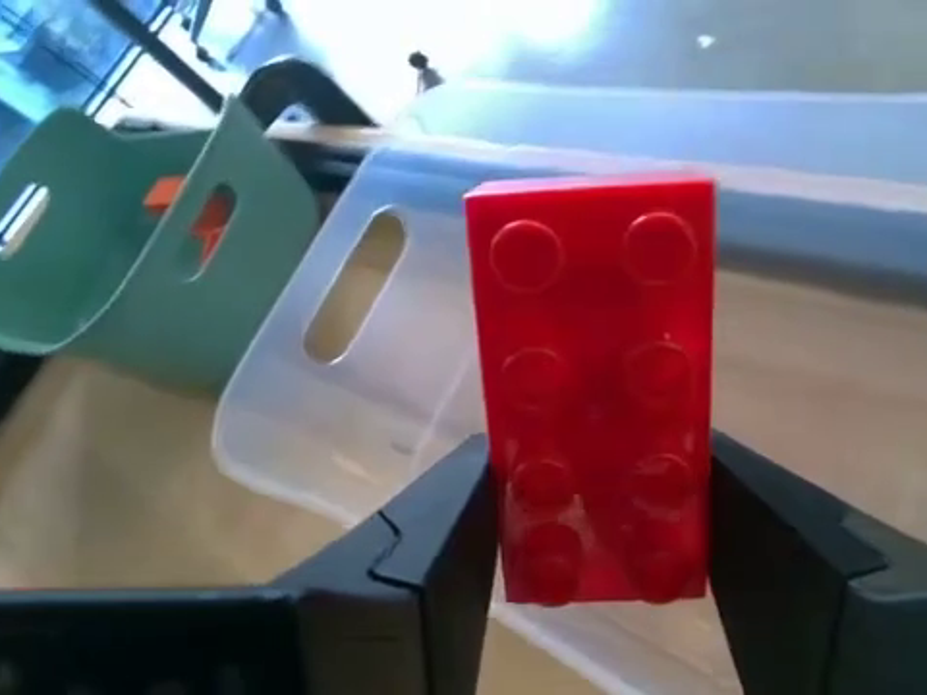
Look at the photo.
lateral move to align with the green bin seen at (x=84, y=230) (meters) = left: 0.294
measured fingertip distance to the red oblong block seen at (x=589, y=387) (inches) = 1.1
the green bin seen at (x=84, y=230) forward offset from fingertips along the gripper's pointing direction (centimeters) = 29.1
